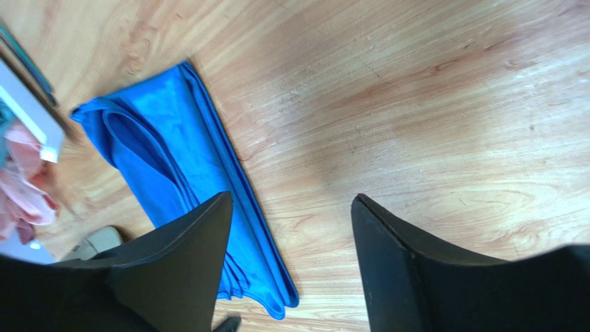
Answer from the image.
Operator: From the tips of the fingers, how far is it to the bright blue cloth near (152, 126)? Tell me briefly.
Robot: Looks like 169 mm.
